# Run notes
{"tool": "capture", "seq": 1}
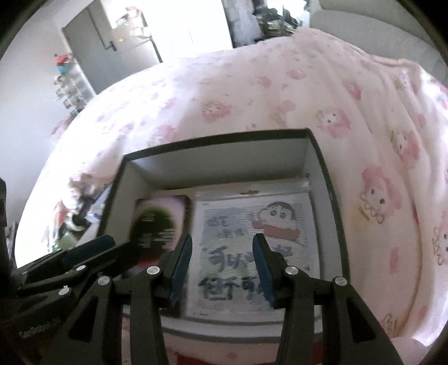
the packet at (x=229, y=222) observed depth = 9.5 inches
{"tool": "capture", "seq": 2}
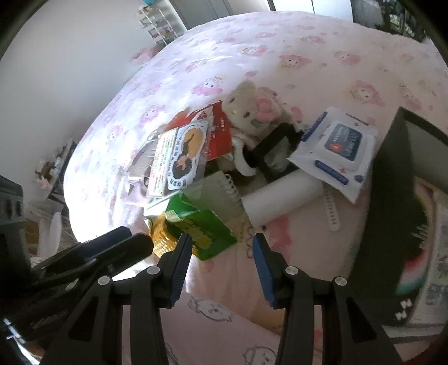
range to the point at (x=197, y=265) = 9.3 inches
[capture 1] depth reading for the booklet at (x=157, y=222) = 10.3 inches
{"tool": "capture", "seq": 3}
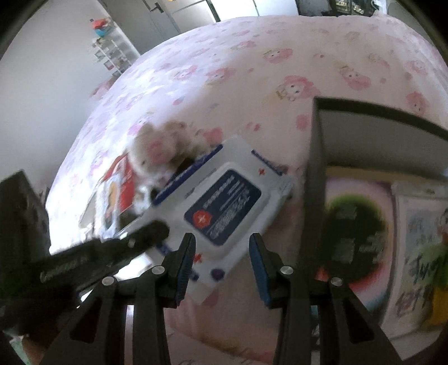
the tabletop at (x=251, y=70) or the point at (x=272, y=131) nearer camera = the point at (x=272, y=131)
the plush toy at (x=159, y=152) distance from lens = 8.4 inches
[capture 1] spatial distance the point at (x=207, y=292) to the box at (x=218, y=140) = 8.0 inches
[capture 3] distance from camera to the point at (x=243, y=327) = 6.6 inches
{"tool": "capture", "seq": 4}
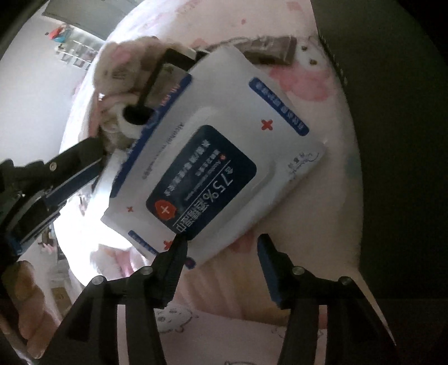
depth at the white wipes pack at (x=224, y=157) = 4.5 inches
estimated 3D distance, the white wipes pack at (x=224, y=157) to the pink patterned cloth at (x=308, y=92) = 3.6 inches
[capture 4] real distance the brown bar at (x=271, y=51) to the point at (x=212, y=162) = 5.3 inches
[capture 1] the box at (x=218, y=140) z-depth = 9.1 inches
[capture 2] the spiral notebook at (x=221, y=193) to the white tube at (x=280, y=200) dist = 2.9 inches
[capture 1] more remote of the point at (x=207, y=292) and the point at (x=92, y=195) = the point at (x=92, y=195)
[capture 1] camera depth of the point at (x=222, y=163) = 10.1 inches
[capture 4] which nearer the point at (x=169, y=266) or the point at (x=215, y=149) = the point at (x=169, y=266)
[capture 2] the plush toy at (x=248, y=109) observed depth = 7.5 inches
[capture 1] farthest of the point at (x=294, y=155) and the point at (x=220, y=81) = the point at (x=220, y=81)
